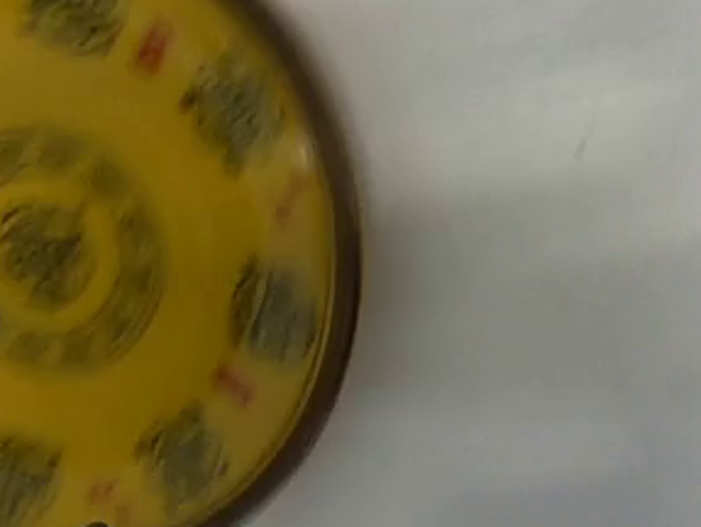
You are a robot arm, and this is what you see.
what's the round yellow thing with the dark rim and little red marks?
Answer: a decorative plate
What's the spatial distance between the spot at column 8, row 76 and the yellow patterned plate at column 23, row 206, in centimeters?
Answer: 2.6 centimetres
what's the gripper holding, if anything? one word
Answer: nothing
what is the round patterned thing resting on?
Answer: a plain whitish surface
